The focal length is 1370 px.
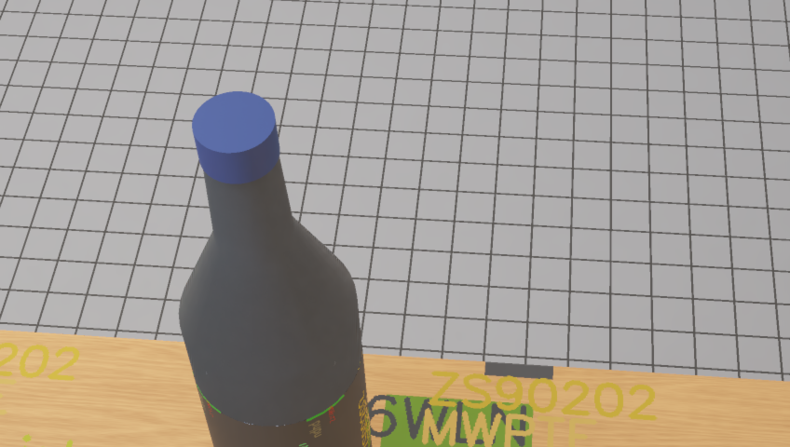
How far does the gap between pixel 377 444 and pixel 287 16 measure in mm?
1345

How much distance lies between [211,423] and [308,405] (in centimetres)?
5.8

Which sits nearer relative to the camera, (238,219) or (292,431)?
(238,219)

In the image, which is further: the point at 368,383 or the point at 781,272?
the point at 781,272

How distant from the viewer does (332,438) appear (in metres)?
0.609

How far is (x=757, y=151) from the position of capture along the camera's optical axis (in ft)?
5.972

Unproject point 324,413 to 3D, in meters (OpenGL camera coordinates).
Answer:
(-0.030, -0.082, -0.590)

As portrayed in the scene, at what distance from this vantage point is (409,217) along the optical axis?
1771mm

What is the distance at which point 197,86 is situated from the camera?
1931mm

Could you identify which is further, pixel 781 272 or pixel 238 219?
pixel 781 272

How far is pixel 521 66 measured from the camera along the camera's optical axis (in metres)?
1.933

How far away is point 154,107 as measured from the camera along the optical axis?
190.8 centimetres

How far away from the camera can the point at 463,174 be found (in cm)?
181.3

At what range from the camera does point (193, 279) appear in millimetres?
562

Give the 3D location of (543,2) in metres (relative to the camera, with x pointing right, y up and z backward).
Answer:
(0.219, 0.326, -2.013)

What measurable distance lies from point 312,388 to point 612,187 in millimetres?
1266

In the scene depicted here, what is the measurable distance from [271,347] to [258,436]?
0.203 ft
